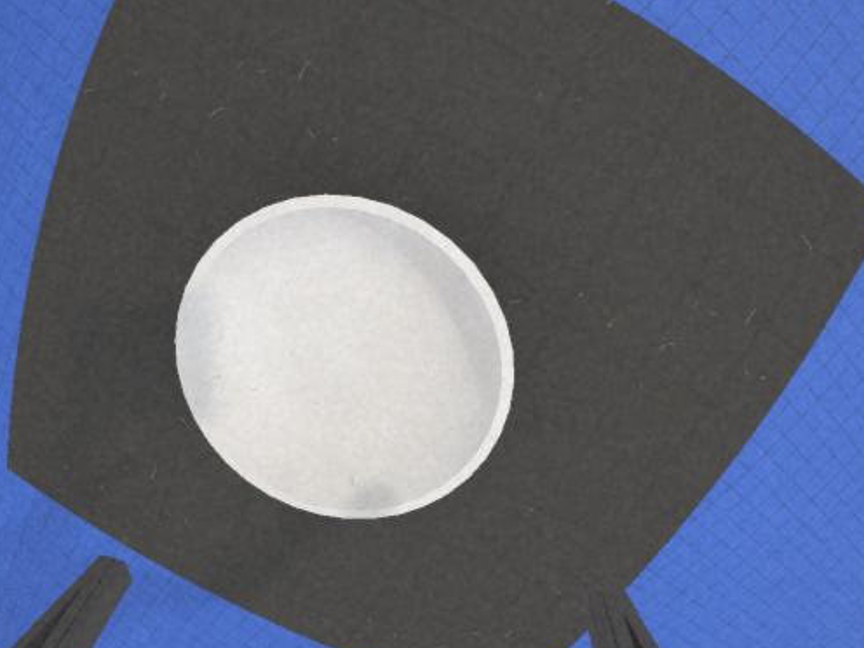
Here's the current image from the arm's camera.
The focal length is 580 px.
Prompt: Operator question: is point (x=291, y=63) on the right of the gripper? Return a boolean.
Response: false

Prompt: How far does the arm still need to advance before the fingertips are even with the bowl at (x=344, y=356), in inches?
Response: 3.7

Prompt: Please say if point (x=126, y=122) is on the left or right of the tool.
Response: left

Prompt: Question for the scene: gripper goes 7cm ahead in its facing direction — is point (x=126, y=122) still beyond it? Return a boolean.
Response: true

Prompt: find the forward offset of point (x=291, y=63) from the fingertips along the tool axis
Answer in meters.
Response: 0.101

